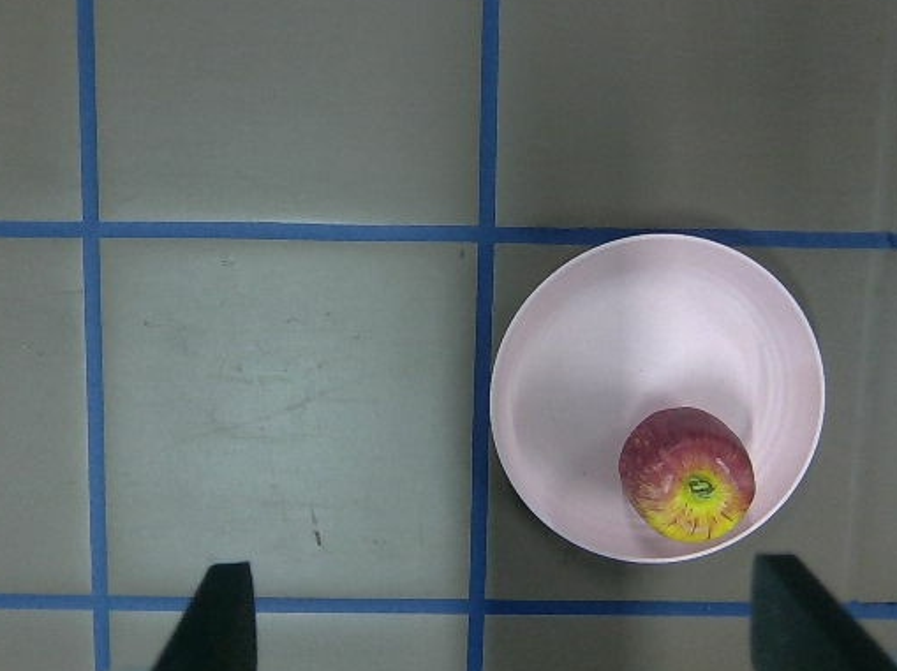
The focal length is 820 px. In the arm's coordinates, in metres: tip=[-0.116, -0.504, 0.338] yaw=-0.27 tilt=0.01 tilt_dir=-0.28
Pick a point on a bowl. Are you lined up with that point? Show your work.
Bowl: pixel (652, 323)
Where the gripper would land: (450, 319)
Offset right in the picture ≈ 0.124 m
Offset up in the picture ≈ -0.003 m
Picture right, in the arm's axes = (cos(yaw), sin(yaw)) = (cos(-0.27), sin(-0.27)) = (0.964, -0.267)
Picture up, in the arm's axes = (-sin(yaw), cos(yaw)) = (0.267, 0.964)
Move = offset right × picture right + offset up × picture up = 0.124 × (0.964, -0.267) + (-0.003) × (0.267, 0.964) = (0.119, -0.036) m
Target = tip + move = (-0.116, -0.504) + (0.119, -0.036) = (0.003, -0.540) m
Length of the move = √(0.119² + (-0.036)²) = 0.124 m
Lined up (within 0.02 m)? 0.124 ≥ 0.02, so no
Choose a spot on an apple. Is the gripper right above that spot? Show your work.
Apple: pixel (688, 485)
Where the gripper would land: (450, 319)
Offset right in the picture ≈ 0.127 m
Offset up in the picture ≈ -0.082 m
Picture right, in the arm's axes = (cos(yaw), sin(yaw)) = (cos(-0.27), sin(-0.27)) = (0.964, -0.267)
Picture up, in the arm's axes = (-sin(yaw), cos(yaw)) = (0.267, 0.964)
Move = offset right × picture right + offset up × picture up = 0.127 × (0.964, -0.267) + (-0.082) × (0.267, 0.964) = (0.101, -0.113) m
Target = tip + move = (-0.116, -0.504) + (0.101, -0.113) = (-0.015, -0.617) m
Length of the move = √(0.101² + (-0.113)²) = 0.152 m
Lined up (within 0.02 m)? 0.152 ≥ 0.02, so no
